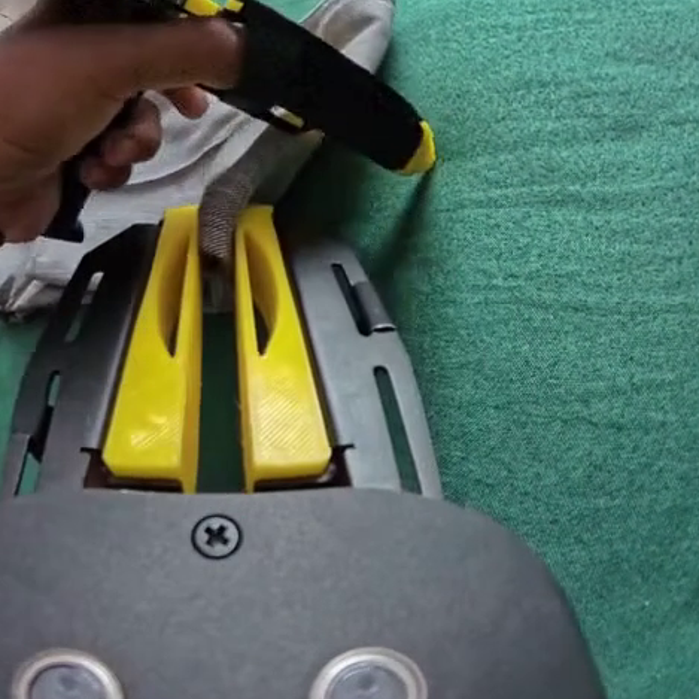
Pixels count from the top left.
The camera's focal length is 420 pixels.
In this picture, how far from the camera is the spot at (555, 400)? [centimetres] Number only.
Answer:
17.5
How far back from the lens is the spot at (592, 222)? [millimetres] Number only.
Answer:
181
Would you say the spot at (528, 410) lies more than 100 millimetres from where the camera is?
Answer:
Yes.
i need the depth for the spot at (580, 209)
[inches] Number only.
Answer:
7.3
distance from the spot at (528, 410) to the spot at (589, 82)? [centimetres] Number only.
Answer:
17.6
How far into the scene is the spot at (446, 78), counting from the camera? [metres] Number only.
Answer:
0.229
